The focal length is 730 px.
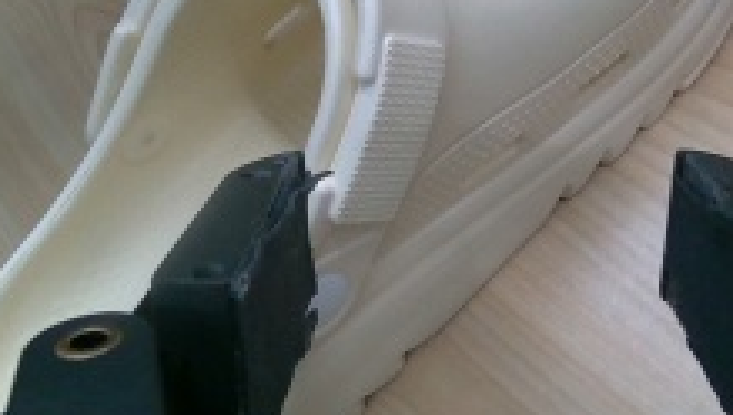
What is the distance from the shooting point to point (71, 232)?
0.662ft

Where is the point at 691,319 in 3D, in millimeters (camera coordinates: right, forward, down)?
(43, 93, 15)

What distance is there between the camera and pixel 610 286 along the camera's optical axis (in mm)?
186

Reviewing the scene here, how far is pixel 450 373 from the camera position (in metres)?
0.193

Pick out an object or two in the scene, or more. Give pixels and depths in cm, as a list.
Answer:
- cream clog (476,51): 15.4 cm

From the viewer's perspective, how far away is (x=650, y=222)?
0.621 feet

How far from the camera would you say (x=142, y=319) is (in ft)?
0.244

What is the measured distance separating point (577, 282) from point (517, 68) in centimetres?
6.3

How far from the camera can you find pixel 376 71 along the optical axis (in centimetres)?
13.0

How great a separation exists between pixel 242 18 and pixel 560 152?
9.0cm

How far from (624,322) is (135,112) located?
13.7 cm

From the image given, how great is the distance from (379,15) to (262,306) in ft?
0.221

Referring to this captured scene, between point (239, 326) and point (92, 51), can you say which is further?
point (92, 51)

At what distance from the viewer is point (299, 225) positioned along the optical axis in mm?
93

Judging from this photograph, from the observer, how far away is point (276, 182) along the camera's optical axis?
0.094 metres

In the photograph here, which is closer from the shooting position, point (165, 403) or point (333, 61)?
point (165, 403)

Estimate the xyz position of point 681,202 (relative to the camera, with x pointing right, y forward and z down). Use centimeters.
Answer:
(4.2, 9.3, -0.1)

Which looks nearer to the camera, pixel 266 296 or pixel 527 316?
pixel 266 296
